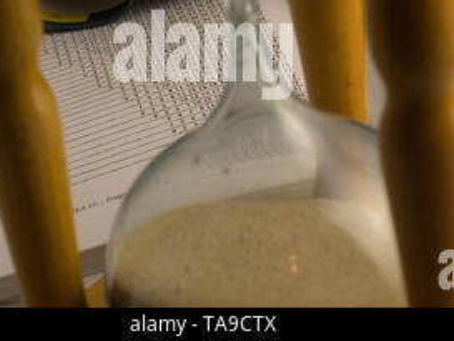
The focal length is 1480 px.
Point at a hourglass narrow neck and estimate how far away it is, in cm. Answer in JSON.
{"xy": [241, 7], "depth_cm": 27.2}
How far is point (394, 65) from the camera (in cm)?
24.1
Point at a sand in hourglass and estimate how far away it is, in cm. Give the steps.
Location: (261, 256)
Endpoints: (118, 260), (394, 253)
Size in the image = sqrt((394 - 118)**2 + (260 - 253)**2) = 276 px
Actual size ~ 5.2 cm
Depth = focal length * actual size / size in the image = 1480 * 5.2 / 276 = 27.9 cm
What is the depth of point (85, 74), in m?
0.457
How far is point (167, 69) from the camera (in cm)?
44.7
